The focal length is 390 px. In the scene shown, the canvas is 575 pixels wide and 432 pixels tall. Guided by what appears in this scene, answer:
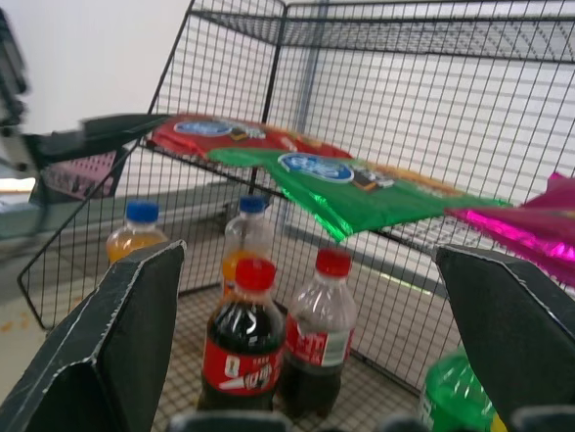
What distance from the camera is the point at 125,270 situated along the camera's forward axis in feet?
0.24

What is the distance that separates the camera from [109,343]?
0.06m

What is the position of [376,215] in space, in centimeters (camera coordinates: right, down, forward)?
(4.6, 0.0, 19.9)

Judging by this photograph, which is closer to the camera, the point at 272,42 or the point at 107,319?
the point at 107,319

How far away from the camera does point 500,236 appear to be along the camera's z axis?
0.16 meters

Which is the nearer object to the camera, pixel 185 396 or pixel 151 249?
pixel 151 249

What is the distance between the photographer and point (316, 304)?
0.33 metres

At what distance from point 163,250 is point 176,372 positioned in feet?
1.07

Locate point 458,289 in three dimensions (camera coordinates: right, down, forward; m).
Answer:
(0.041, 0.018, 0.093)

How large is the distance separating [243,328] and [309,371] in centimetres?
9.3

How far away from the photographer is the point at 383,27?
29.0 centimetres

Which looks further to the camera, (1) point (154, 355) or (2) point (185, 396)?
(2) point (185, 396)

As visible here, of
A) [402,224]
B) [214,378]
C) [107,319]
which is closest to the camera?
[107,319]

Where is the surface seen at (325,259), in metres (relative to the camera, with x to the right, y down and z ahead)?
(0.032, 0.037, 0.330)

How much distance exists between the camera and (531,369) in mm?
69

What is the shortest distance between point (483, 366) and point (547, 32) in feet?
0.78

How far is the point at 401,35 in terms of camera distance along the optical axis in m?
0.30

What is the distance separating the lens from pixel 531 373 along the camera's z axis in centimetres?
6.9

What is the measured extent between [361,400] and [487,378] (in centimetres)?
33.6

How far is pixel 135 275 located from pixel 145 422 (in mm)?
27

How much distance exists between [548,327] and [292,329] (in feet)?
0.95

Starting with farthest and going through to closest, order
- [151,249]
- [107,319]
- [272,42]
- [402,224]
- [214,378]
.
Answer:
[272,42] → [214,378] → [402,224] → [151,249] → [107,319]

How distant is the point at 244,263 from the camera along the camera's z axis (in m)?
0.28
